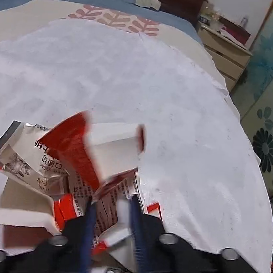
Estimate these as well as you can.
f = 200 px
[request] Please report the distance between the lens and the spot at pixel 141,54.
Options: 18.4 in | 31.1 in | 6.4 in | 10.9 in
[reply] 18.4 in
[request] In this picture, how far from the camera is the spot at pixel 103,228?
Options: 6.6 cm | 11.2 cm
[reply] 11.2 cm
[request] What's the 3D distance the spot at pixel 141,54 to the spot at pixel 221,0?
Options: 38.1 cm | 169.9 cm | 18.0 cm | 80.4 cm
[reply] 169.9 cm
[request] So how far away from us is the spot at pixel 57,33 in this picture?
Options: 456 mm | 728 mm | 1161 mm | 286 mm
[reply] 456 mm
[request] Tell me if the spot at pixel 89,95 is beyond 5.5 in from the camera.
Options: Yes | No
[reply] Yes
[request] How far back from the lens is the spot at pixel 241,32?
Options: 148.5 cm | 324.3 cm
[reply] 148.5 cm
